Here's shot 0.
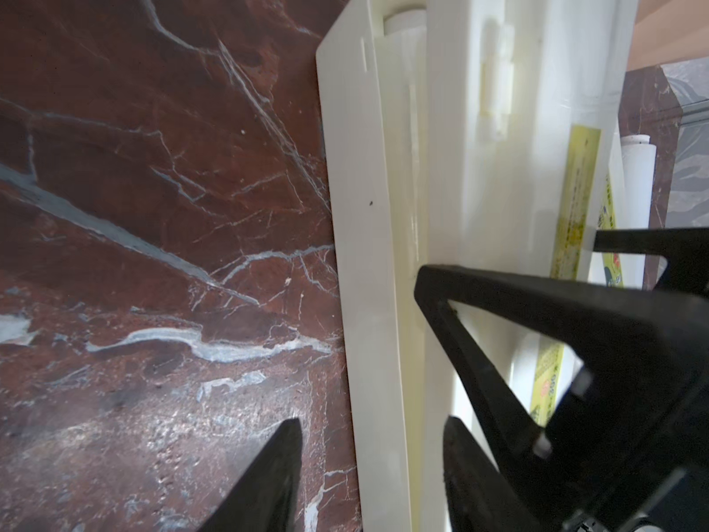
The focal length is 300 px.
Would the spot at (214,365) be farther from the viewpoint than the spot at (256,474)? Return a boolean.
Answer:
true
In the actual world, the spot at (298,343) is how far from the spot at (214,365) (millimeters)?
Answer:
49 millimeters
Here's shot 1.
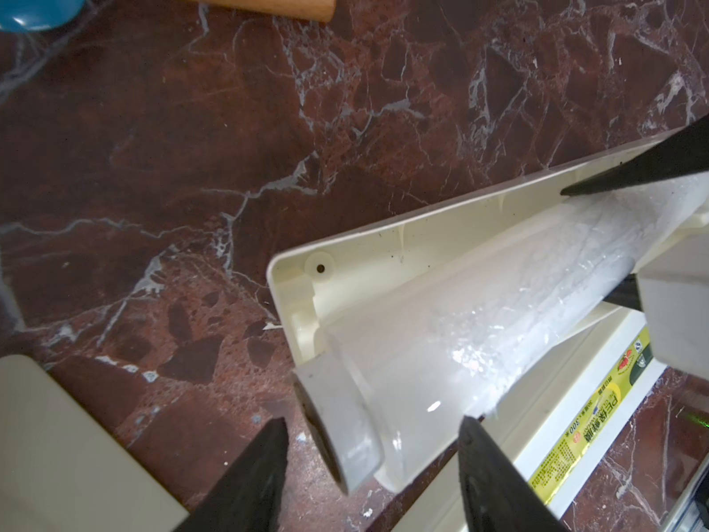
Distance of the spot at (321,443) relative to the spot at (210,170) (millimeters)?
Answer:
140 millimeters
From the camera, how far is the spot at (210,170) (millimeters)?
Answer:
162 millimeters
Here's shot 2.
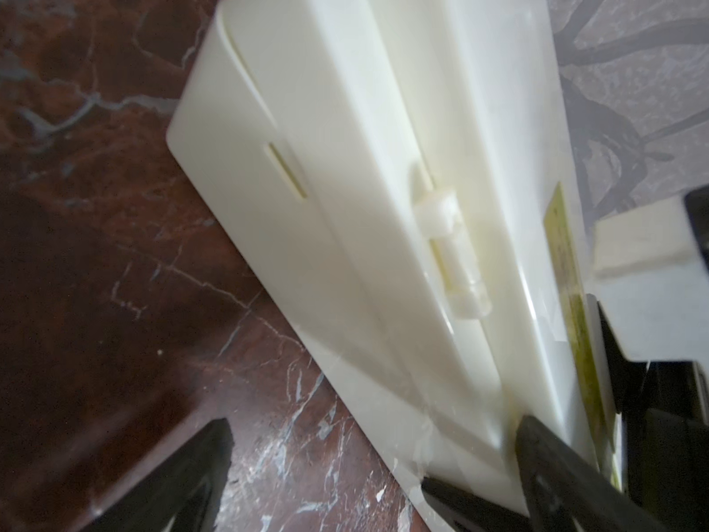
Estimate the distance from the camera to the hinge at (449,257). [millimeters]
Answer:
70 millimeters
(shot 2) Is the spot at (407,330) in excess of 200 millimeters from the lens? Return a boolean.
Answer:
false
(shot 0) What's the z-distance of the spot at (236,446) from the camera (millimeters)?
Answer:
184 millimeters
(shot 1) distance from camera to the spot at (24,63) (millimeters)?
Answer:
139 millimeters
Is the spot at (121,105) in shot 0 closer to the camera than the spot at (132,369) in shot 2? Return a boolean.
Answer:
false
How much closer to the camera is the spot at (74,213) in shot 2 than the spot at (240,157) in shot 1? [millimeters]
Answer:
74 millimeters
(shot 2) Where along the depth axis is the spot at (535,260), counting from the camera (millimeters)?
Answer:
76 millimeters
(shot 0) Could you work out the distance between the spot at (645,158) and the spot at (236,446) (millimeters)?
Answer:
527 millimeters
